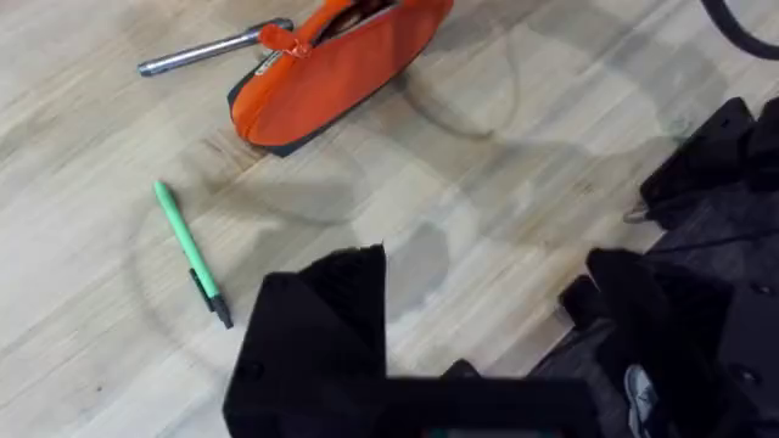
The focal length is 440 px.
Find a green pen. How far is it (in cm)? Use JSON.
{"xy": [190, 251], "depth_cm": 39.6}
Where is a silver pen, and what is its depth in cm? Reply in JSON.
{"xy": [208, 52], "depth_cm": 40.1}
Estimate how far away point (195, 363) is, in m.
0.403
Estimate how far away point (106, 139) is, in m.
0.384
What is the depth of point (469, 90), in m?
0.479
